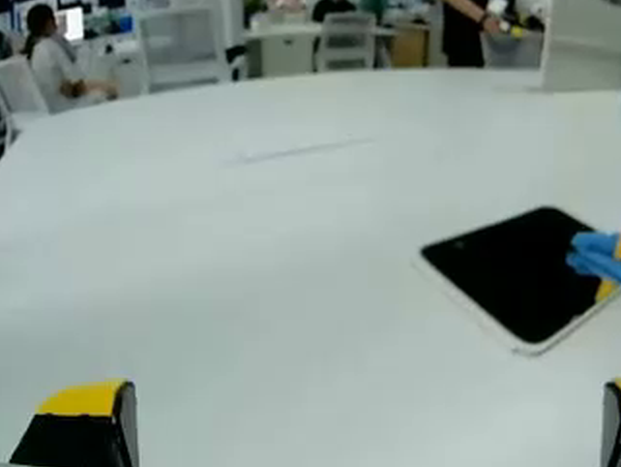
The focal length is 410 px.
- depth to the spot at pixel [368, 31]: 121.5 inches
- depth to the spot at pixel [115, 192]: 21.4 inches
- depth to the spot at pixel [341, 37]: 120.6 inches
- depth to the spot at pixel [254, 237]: 17.4 inches
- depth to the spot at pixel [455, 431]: 9.3 inches
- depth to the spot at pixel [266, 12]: 125.2 inches
